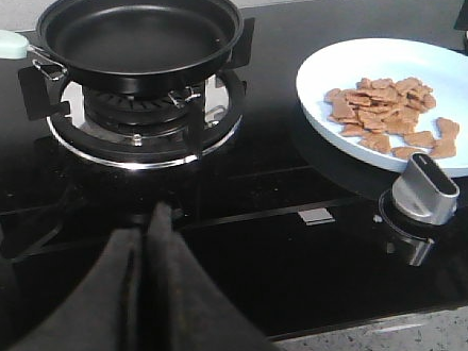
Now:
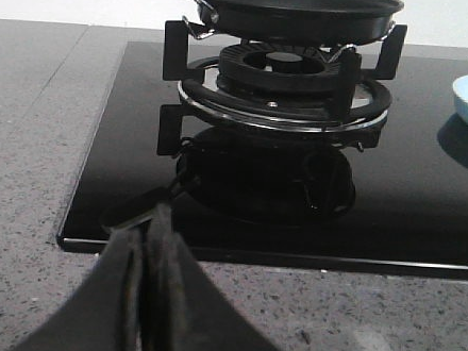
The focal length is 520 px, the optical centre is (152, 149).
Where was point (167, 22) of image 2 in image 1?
[20, 71]
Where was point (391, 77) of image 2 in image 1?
[247, 63]
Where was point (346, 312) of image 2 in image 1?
out of view
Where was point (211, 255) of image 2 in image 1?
out of view
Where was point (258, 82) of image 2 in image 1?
[121, 117]
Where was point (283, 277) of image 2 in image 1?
out of view
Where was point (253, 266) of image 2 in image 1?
out of view
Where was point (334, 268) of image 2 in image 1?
out of view
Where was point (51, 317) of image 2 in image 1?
on the gripper
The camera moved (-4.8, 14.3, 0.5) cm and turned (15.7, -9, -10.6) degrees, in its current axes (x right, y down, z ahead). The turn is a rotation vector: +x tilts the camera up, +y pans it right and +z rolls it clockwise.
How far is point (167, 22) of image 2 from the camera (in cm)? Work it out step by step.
In image 1: (20, 71)
Lens distortion: small
Corrected for the turn = (20, 71) rotated by (-15.7, 9, 10.6) degrees = (108, 199)
Shift in y = 199 - 22 = 177 px
Pixels from centre = 199 - 149 = 50 px
Depth = (focal length * move down - pixels from centre * move ahead) / shift = (520 * 14.3 - 50 * 0.5) / 177 = (7436 - 25) / 177 = 7411 / 177 = 41.9 cm
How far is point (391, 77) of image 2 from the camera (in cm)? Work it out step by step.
In image 1: (247, 63)
Lens distortion: small
Corrected for the turn = (247, 63) rotated by (-15.7, 9, 10.6) degrees = (336, 233)
Shift in y = 233 - 77 = 156 px
Pixels from centre = 233 - 149 = 84 px
Depth = (focal length * move down - pixels from centre * move ahead) / shift = (520 * 14.3 - 84 * 0.5) / 156 = (7436 - 42) / 156 = 7394 / 156 = 47.4 cm
